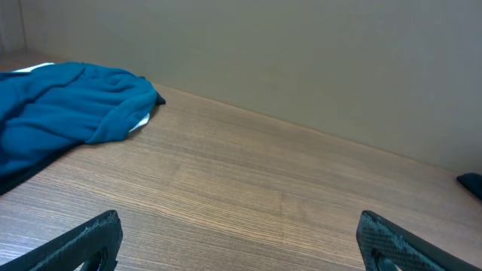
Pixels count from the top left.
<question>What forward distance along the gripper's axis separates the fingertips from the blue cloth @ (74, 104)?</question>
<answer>11.1 inches</answer>
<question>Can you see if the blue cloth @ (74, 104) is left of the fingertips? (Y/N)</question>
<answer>Y</answer>
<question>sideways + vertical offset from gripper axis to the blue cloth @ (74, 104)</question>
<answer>left: 10.1 inches, down: 1.9 inches</answer>
